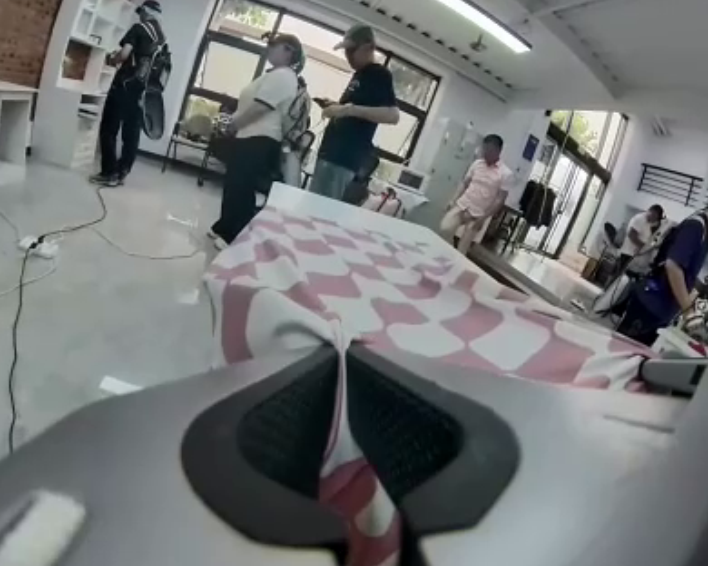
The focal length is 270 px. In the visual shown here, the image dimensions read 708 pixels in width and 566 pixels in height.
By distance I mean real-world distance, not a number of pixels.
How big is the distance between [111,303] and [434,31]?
4486mm

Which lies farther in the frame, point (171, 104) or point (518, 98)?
point (518, 98)

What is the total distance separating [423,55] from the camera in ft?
10.277

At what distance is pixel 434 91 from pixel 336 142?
3433mm

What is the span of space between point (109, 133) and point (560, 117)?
7199 millimetres

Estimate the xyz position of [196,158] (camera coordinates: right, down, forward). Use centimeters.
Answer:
(-220.0, -163.4, 317.0)

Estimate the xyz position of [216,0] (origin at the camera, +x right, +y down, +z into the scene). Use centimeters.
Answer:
(-188.9, -369.0, 215.9)

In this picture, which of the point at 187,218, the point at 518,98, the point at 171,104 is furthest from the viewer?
the point at 518,98

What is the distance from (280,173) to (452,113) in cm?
346.3

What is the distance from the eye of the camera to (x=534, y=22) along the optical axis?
166.2 centimetres

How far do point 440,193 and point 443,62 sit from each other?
6.644ft

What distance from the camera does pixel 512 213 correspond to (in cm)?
446.0

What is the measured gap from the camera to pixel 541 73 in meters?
2.575

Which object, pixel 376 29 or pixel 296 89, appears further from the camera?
pixel 376 29

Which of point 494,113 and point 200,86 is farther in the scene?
point 494,113

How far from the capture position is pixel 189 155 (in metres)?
3.110

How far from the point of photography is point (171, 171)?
2906mm

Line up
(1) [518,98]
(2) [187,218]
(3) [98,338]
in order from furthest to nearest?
(1) [518,98] > (2) [187,218] > (3) [98,338]

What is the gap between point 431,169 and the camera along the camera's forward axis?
139.92 inches

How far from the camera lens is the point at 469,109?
12.088ft

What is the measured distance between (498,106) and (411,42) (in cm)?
195.5

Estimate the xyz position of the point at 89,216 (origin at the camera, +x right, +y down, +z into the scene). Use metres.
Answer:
(-1.918, -0.362, 1.464)

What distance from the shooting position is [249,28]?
2.550m
